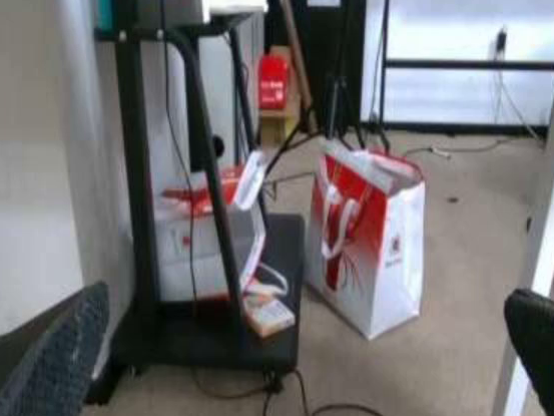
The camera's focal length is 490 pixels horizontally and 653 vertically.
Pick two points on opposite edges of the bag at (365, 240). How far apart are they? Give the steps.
Real size ≈ 30.8 cm
Opposite edges: (306, 237), (423, 243)
Apparent size = √((423 − 306)² + (243 − 237)²) = 117 px
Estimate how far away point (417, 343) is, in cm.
120.1
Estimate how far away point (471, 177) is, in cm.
215.7
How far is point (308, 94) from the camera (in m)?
2.589
